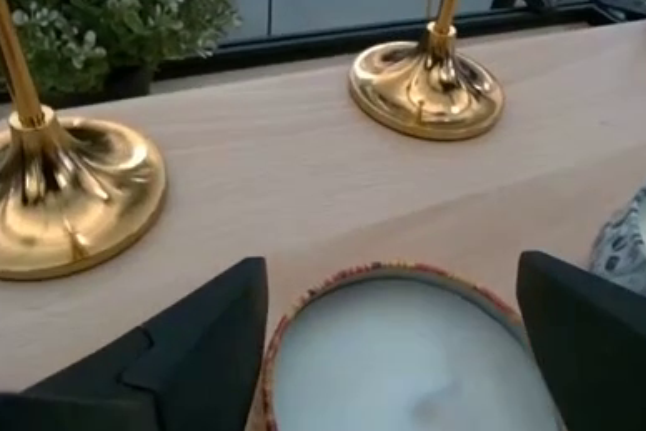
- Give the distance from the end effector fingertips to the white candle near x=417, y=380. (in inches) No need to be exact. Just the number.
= 1
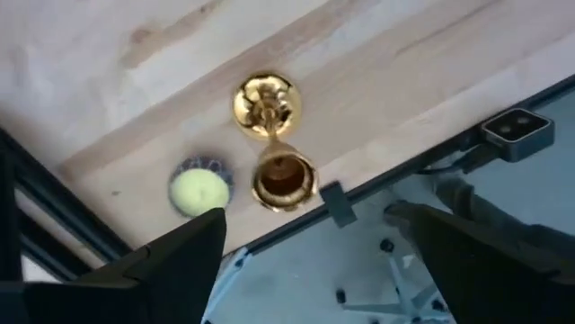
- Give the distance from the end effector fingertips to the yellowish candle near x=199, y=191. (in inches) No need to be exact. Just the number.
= 8
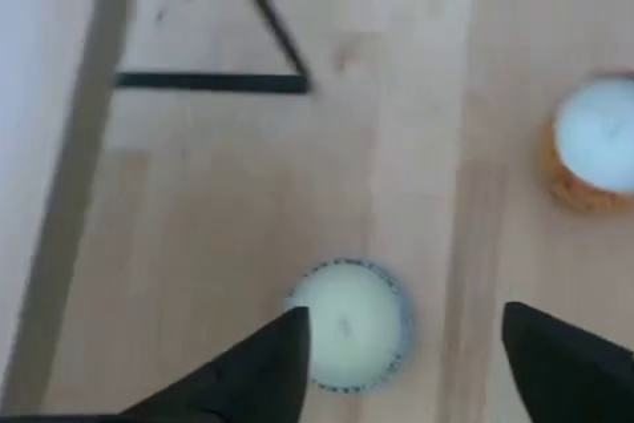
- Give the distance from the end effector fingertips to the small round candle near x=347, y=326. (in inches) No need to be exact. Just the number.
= 4
